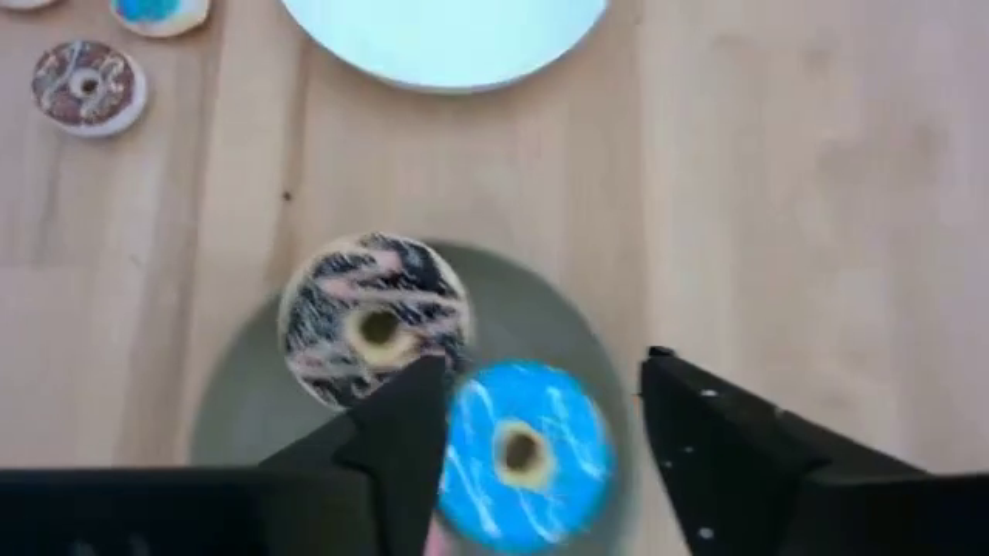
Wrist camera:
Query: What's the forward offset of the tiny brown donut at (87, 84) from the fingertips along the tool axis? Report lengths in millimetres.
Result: The tiny brown donut at (87, 84): 163 mm.
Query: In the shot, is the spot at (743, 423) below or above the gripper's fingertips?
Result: The spot at (743, 423) appears below the gripper's fingertips in the shot.
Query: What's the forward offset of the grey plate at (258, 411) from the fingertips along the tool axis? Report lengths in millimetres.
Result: The grey plate at (258, 411): 100 mm.
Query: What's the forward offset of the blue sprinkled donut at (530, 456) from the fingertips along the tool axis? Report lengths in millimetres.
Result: The blue sprinkled donut at (530, 456): 83 mm.
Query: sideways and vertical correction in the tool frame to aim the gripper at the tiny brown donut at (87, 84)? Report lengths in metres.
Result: Move the gripper 0.211 m to the left and 0.061 m up.
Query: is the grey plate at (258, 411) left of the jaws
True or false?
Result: True.
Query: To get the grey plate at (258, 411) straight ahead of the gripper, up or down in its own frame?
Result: For pointing at the grey plate at (258, 411), the required vertical shift in the gripper frame is down.
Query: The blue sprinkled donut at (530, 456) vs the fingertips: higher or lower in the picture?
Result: The blue sprinkled donut at (530, 456) is lower in the picture.
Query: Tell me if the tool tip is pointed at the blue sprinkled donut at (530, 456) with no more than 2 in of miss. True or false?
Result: False.
